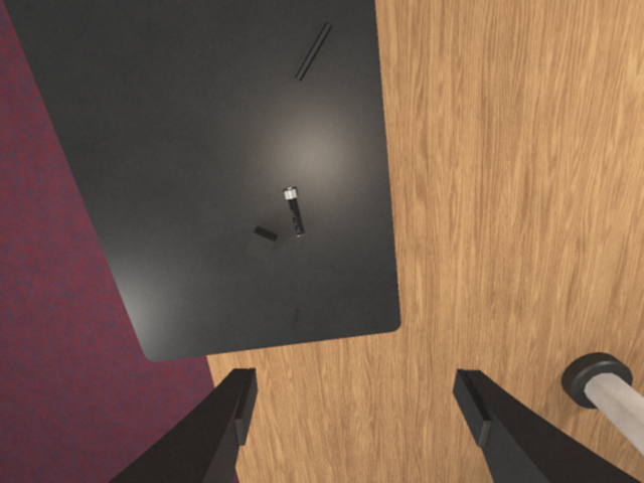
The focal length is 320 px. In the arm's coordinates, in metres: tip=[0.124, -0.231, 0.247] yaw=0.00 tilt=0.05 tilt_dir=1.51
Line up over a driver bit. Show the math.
Driver bit: pixel (314, 50)
Where the gripper would land: (330, 193)
Offset right in the image ≈ -0.020 m
Offset up in the image ≈ 0.157 m
Image right, in the arm's axes = (cos(yaw), sin(yaw)) = (cos(0.00), sin(0.00)) = (1.000, 0.000)
Image up, in the arm's axes = (-sin(yaw), cos(yaw)) = (0.000, 1.000)
Move = offset right * image right + offset up * image up = -0.020 * (1.000, 0.000) + 0.157 * (0.000, 1.000) = (-0.020, 0.157) m
Goal = tip + move = (0.124, -0.231) + (-0.020, 0.157) = (0.104, -0.074) m
Distance to move = sqrt((-0.020)^2 + 0.157^2) = 0.158 m
Lined up already (within 0.02 m)? 0.158 >= 0.02, so no
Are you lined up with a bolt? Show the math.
Bolt: pixel (294, 209)
Where the gripper would land: (330, 193)
Offset right in the image ≈ -0.045 m
Offset up in the image ≈ -0.017 m
Image right, in the arm's axes = (cos(yaw), sin(yaw)) = (cos(0.00), sin(0.00)) = (1.000, 0.000)
Image up, in the arm's axes = (-sin(yaw), cos(yaw)) = (0.000, 1.000)
Move = offset right * image right + offset up * image up = -0.045 * (1.000, 0.000) + (-0.017) * (0.000, 1.000) = (-0.045, -0.017) m
Goal = tip + move = (0.124, -0.231) + (-0.045, -0.017) = (0.079, -0.248) m
Distance to move = sqrt((-0.045)^2 + (-0.017)^2) = 0.048 m
Lined up (within 0.02 m)? 0.048 >= 0.02, so no
